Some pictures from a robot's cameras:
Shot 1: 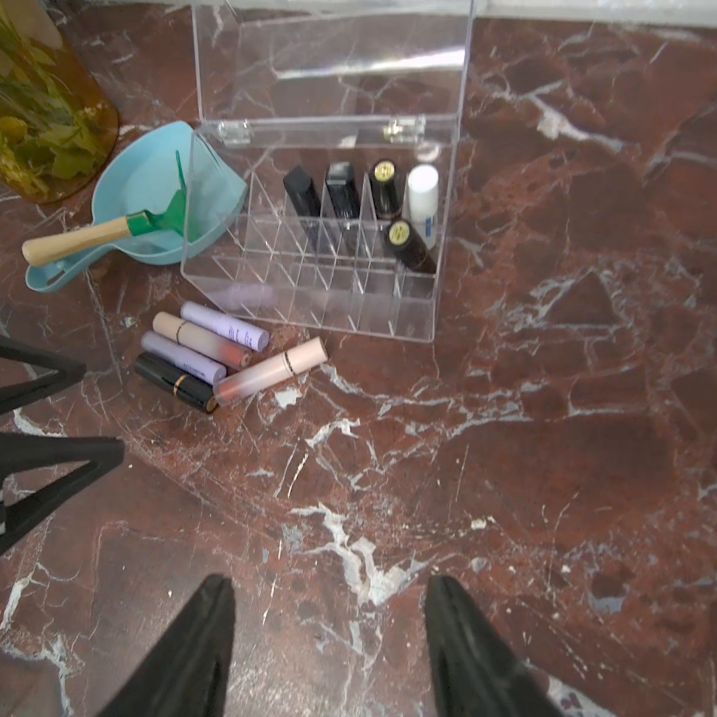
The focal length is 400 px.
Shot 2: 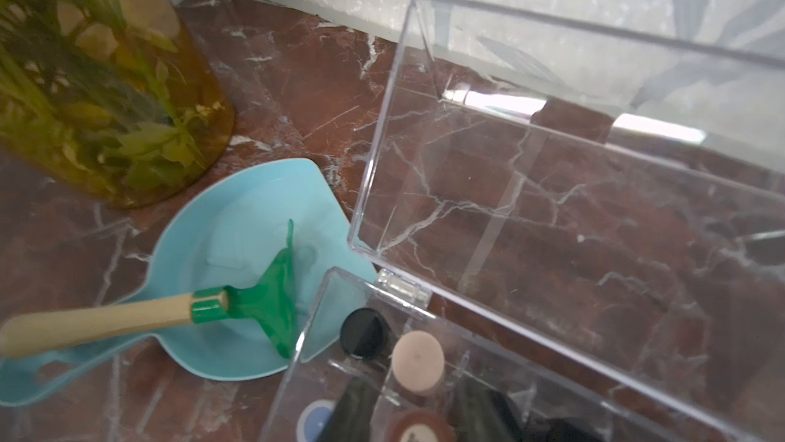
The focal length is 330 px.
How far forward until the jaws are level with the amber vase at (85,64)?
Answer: About 16.5 centimeters
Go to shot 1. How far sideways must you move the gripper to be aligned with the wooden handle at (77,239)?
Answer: Left by 22.2 centimeters
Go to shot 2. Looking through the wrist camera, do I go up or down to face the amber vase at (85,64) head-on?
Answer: Up
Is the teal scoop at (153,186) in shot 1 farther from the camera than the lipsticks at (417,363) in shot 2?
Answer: Yes
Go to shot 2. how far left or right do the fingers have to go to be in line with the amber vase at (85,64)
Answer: Left by 21.5 centimeters
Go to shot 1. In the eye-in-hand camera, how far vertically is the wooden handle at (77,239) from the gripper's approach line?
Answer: Up by 1.8 centimeters
